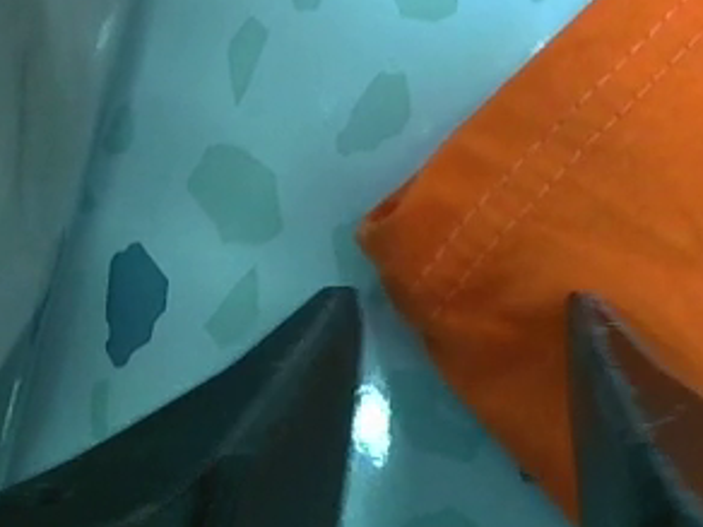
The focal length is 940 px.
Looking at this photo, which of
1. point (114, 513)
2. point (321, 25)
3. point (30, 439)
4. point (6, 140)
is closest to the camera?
point (114, 513)

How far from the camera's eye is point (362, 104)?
0.535 ft

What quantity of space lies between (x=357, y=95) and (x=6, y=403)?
0.266ft

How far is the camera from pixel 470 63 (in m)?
0.156

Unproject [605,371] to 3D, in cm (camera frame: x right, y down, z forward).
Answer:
(2.9, 1.2, 10.6)

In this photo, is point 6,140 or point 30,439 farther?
point 30,439

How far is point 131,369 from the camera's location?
18.0 cm

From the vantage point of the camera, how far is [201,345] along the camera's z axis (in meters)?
0.175

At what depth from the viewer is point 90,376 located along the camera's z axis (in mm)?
183

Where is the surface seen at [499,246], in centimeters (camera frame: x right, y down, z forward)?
(2.4, -0.3, 15.0)

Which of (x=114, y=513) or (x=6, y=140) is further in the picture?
(x=6, y=140)

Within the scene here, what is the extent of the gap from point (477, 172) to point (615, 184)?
0.022 m

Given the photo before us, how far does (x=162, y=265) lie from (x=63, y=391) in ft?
0.098

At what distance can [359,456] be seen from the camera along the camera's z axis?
0.165m

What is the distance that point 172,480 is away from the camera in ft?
0.278

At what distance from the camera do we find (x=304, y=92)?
167 millimetres

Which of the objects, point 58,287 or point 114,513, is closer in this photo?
point 114,513

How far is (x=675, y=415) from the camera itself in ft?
0.303

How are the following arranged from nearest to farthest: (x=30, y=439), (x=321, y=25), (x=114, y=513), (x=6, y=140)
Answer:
(x=114, y=513)
(x=6, y=140)
(x=321, y=25)
(x=30, y=439)

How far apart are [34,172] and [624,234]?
0.093m

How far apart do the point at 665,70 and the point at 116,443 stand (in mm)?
97

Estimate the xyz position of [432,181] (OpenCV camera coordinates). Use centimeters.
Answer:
(1.3, -1.4, 15.4)
